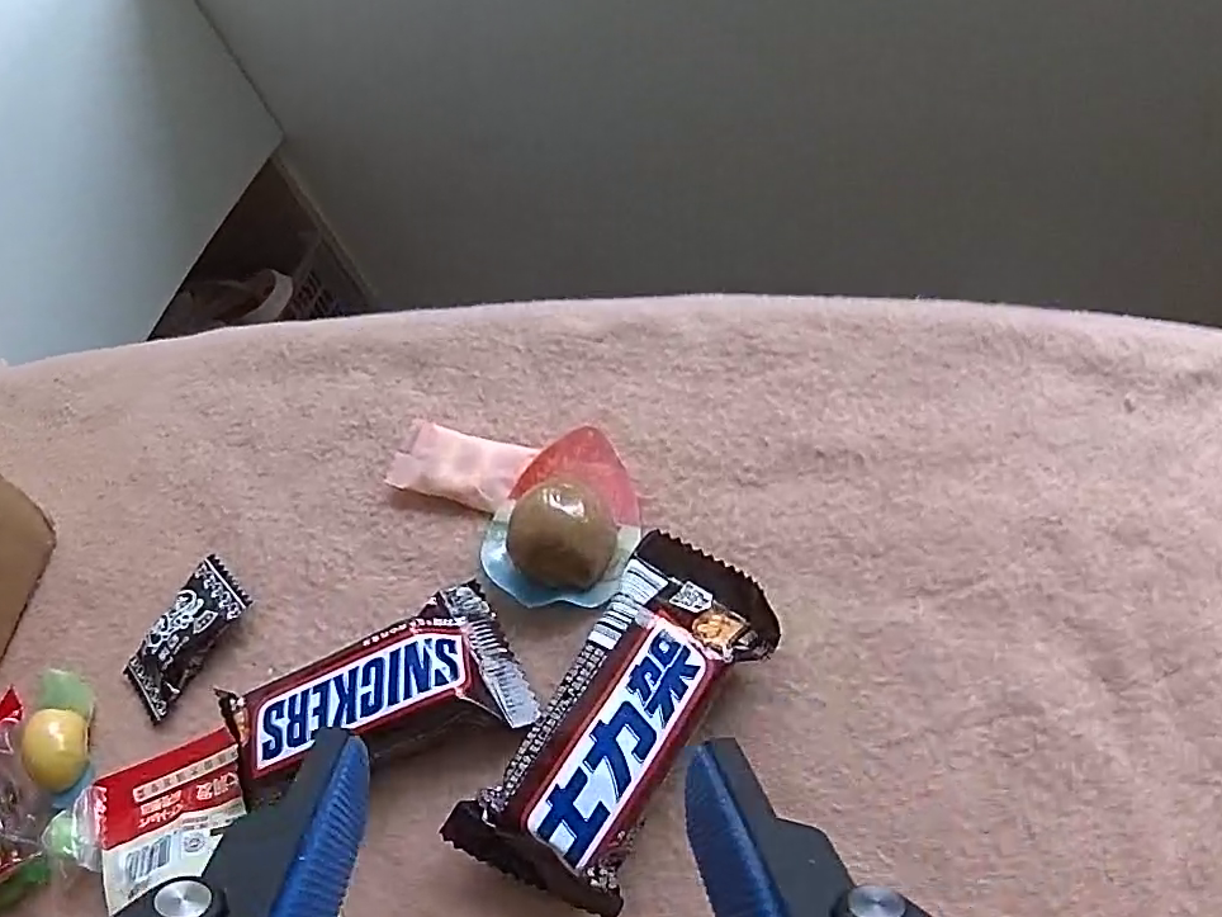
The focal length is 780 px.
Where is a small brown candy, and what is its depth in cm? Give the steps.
Position in the image: (558, 533)
Edge pixels: (513, 510), (611, 559)
Size in pixels = √((611 − 513)² + (559 − 510)²) = 110 px
Actual size ≈ 2.6 cm
Distance from the camera = focal length × actual size ÷ size in pixels = 780 × 2.6 ÷ 110 = 18.4 cm
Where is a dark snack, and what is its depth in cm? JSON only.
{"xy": [558, 825], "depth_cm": 14.4}
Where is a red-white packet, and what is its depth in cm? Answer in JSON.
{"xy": [164, 813], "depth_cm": 19.7}
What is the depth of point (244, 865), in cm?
8.4
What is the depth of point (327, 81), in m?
0.612
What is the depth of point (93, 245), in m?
0.521
